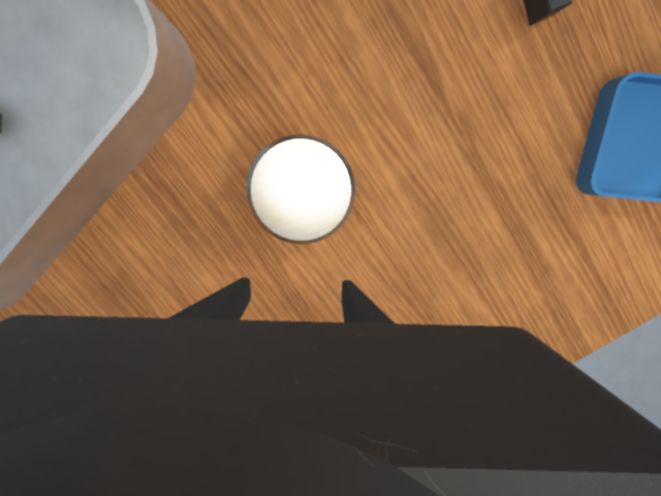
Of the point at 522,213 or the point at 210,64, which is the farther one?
the point at 522,213

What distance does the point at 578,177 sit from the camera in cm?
29.7

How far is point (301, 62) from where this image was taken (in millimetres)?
266

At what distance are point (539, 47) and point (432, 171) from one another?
12.6 centimetres

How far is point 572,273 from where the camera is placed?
0.32m

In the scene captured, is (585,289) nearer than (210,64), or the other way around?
(210,64)

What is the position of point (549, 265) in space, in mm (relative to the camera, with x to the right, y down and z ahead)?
(206, 16, 318)

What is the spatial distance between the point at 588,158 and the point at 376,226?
0.611 feet

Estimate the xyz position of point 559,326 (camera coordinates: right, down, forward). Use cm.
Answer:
(22.5, 7.7, 33.4)

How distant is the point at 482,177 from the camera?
295 mm

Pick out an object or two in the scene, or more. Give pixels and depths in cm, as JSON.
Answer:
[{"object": "bin", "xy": [8, 173], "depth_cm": 27.1}, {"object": "tray", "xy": [649, 136], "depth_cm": 29.2}, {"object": "can", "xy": [301, 189], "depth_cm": 25.5}]

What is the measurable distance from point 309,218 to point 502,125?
0.18m

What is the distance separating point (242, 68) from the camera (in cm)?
26.5

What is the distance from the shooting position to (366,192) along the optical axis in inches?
11.55

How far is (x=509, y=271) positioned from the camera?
318mm

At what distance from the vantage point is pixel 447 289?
1.047 feet

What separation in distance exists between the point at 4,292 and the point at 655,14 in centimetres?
56.8

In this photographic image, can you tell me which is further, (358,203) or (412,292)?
(412,292)
